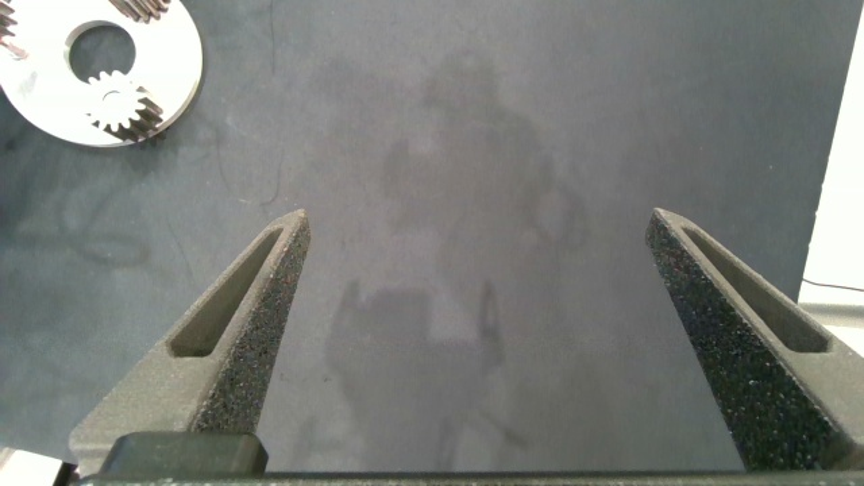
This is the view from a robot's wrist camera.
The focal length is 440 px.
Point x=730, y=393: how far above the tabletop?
Its height is 10.2 inches.
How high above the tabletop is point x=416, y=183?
It's 0.0 inches up.
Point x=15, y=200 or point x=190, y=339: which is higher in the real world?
Point x=190, y=339 is higher.
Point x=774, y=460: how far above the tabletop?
Its height is 10.6 inches.
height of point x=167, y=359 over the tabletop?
It's 10.3 inches up.
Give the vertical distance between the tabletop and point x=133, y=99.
It's 1.4 inches up.
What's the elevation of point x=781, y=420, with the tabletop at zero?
Its height is 10.7 inches.
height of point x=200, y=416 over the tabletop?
Its height is 10.7 inches.
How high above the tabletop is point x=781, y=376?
Its height is 10.8 inches.
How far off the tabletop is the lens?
It's 13.5 inches up.
